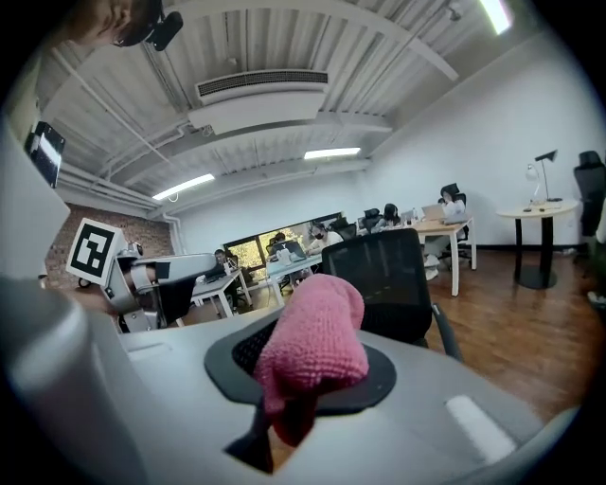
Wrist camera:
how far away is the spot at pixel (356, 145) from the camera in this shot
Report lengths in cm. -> Around 308.1 cm.
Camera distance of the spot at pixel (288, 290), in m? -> Around 2.745 m.
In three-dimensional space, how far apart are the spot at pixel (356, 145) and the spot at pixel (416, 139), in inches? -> Around 57.6 in.
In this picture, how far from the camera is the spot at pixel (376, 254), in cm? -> Around 60.2 cm.
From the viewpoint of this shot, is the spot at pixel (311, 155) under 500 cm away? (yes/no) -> Yes.
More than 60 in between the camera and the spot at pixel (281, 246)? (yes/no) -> Yes.
